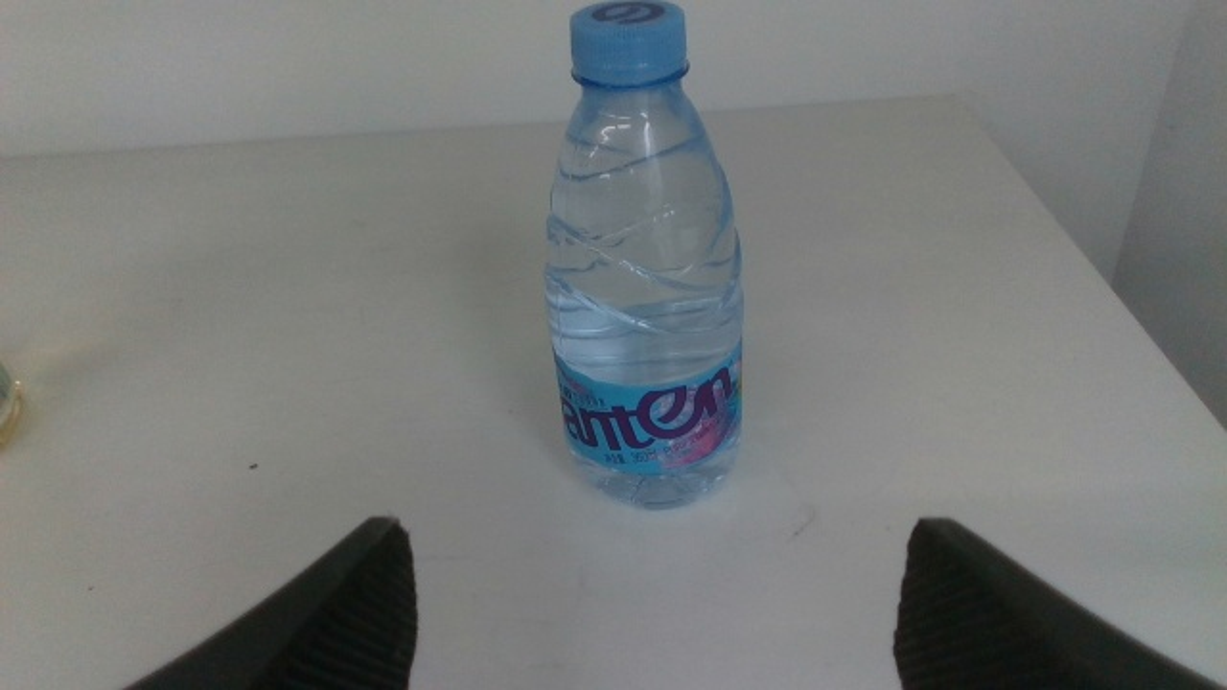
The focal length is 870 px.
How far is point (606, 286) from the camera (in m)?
0.263
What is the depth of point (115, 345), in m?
0.429
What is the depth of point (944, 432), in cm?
34.3
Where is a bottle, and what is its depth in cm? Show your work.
Location: (645, 250)
Edge pixels: (549, 261), (739, 248)
Apparent size = √((739 - 549)² + (261 - 248)²) = 190 px
Actual size ≈ 6.0 cm
Depth = focal length · actual size / apparent size = 870 · 6.0 / 190 = 27.5 cm
